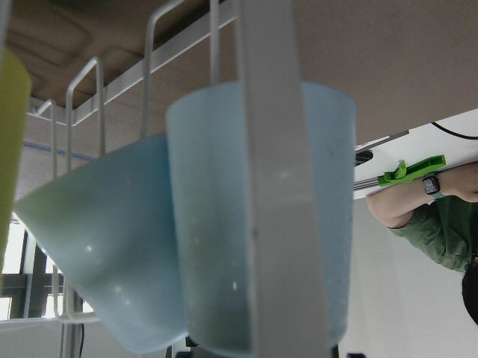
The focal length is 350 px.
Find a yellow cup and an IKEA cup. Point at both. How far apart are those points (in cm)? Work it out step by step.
Yellow cup: at (16, 82), depth ≈ 11.8 cm
IKEA cup: at (101, 220), depth ≈ 13.0 cm
Difference in the image plane ≈ 5.5 cm
Depth difference = 13.0 - 11.8 = 1.2 cm
Distance = √(difference in the image plane² + depth difference²) = √(5.5² + 1.2²) = 5.6 cm
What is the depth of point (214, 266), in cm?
10.6
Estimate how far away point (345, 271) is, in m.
0.12
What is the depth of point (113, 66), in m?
0.22
